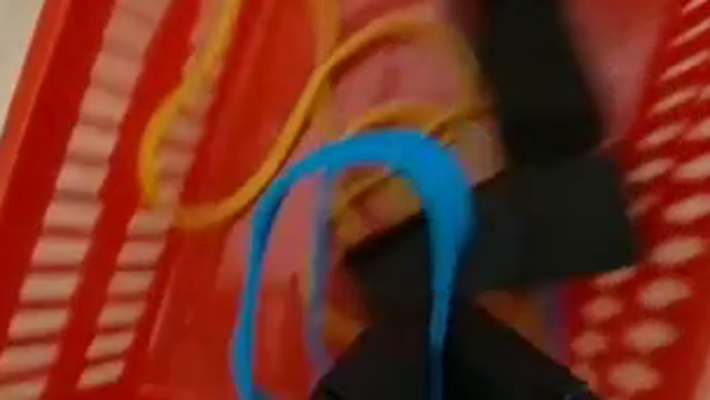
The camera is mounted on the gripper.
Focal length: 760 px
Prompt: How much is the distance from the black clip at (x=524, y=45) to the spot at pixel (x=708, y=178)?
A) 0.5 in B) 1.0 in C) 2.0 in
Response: C)

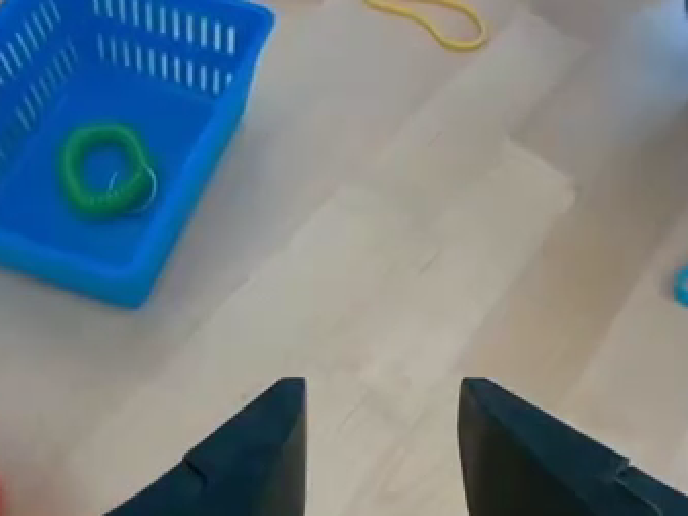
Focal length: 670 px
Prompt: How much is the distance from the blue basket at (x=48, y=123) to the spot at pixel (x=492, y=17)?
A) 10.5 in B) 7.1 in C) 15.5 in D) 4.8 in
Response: A)

